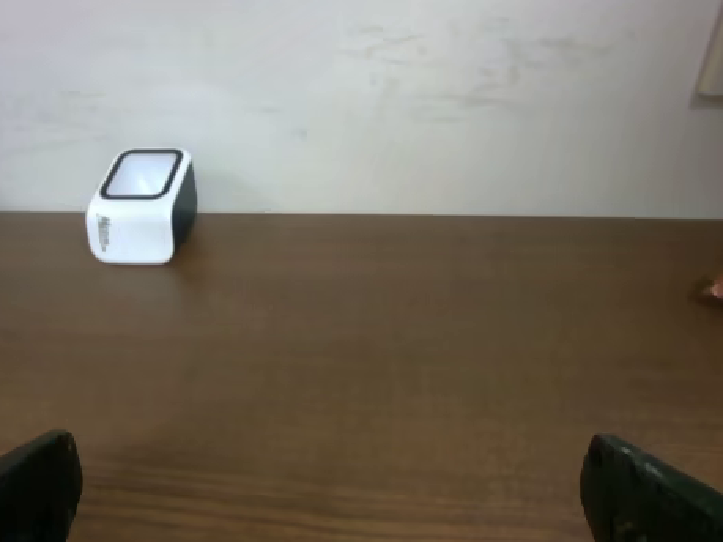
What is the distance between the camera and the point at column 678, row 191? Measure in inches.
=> 24.1 inches or so.
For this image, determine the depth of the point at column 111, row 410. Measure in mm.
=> The point at column 111, row 410 sits about 335 millimeters away.
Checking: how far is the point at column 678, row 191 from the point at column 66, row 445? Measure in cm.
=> Just about 68.0 centimeters.
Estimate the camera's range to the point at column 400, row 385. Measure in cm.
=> Maybe 36.2 centimeters.
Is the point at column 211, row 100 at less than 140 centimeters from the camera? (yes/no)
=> yes
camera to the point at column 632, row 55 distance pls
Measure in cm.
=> About 54.2 centimeters from the camera.
